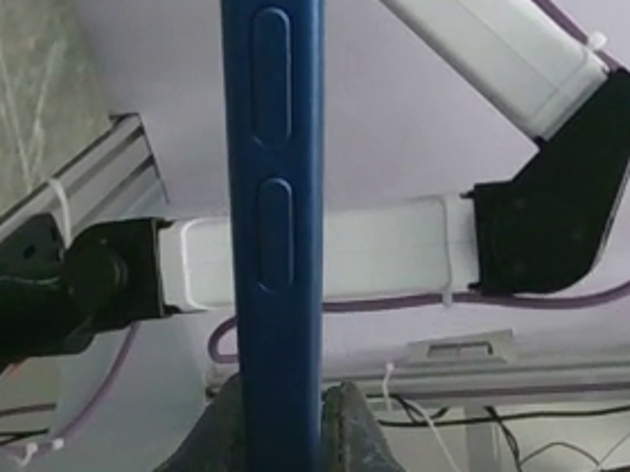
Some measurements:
Could you estimate how far the phone at (269, 71) is from the camera? -> 8.6 cm
Find out if the surface at (443, 68) is farther than 100 cm from the camera -> no
How far into the scene is the surface at (432, 134), counting from the camera? -> 83.4 cm
Estimate depth: the surface at (186, 105). -> 89.1 cm
